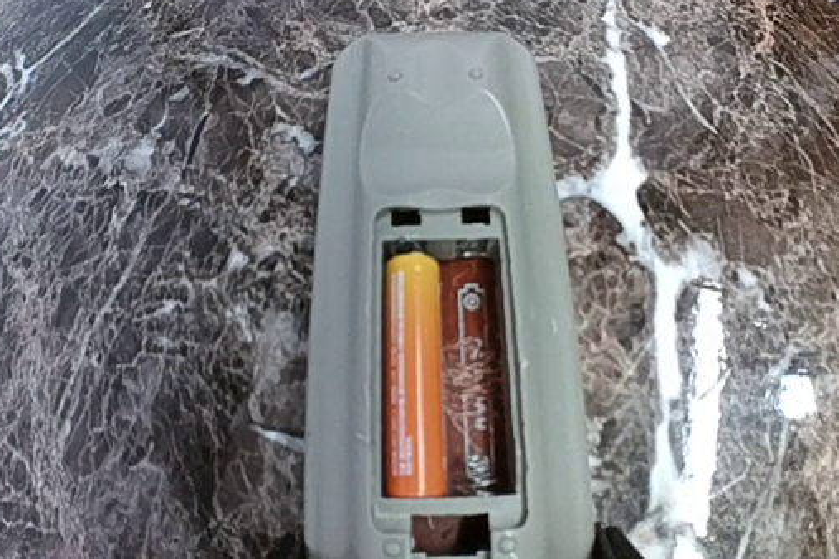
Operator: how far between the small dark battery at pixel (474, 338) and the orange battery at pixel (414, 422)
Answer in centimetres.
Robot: 1.9
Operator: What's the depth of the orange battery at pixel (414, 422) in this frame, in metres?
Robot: 0.089
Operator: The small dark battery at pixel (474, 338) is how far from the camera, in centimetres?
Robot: 9.9
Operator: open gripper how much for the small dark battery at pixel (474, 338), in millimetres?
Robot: 10
